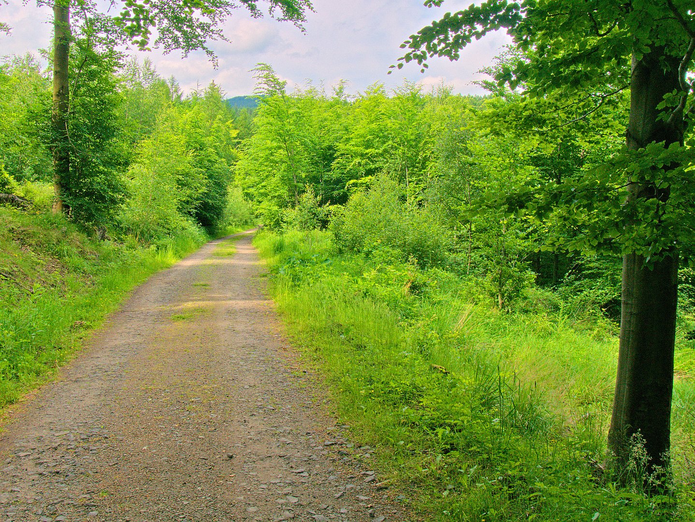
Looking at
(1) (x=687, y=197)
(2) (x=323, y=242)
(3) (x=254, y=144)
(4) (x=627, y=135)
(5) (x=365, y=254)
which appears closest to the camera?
(1) (x=687, y=197)

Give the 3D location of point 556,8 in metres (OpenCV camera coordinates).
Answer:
(1.56, -1.88, 3.11)

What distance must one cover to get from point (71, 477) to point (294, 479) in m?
1.78

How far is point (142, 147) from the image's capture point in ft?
68.2

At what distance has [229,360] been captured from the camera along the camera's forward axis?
6094 millimetres

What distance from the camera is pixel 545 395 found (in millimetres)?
5090

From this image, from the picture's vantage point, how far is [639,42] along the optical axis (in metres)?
2.65

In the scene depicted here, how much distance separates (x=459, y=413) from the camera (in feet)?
12.9

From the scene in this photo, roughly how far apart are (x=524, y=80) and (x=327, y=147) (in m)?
31.5

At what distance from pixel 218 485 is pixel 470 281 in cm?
951

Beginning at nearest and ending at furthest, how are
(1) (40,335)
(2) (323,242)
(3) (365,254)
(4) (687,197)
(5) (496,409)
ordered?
1. (4) (687,197)
2. (5) (496,409)
3. (1) (40,335)
4. (3) (365,254)
5. (2) (323,242)

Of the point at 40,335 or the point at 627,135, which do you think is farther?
the point at 40,335

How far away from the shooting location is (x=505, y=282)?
1062 cm

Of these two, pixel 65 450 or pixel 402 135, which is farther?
pixel 402 135

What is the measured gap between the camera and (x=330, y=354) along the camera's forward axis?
6.07 meters

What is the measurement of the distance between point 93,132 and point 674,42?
44.7 feet

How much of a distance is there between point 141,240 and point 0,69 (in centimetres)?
751

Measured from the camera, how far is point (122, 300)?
9375 mm

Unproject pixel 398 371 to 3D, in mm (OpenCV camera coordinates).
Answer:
(613, 1316, 4977)

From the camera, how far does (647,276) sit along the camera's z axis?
3.08 metres

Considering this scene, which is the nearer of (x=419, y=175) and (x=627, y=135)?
(x=627, y=135)

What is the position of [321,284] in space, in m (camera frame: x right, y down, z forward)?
(-0.58, 0.54, 9.35)

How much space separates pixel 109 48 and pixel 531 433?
45.9 feet
